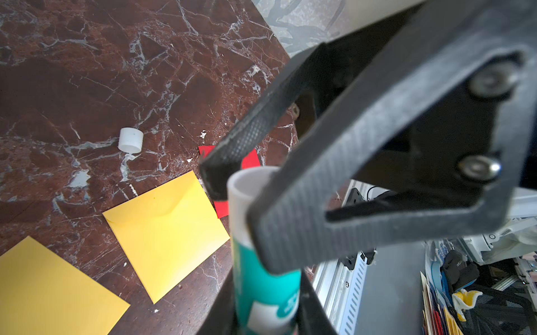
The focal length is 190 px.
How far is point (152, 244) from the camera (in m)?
0.222
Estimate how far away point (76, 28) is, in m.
0.252
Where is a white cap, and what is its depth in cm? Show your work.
Position in the image: (131, 136)
Edge pixels: (128, 153), (132, 128)
Size in pixels = √((132 − 128)² + (153 − 128)²) = 25 px
Actual size ≈ 2.9 cm
Depth = focal length × actual size / size in pixels = 190 × 2.9 / 25 = 22.0 cm
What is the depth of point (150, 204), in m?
0.235
